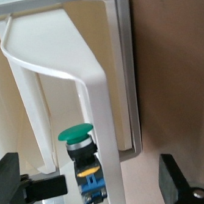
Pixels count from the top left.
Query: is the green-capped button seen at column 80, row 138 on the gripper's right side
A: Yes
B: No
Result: B
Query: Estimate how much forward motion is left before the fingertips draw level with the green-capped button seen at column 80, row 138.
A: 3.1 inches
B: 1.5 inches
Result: A
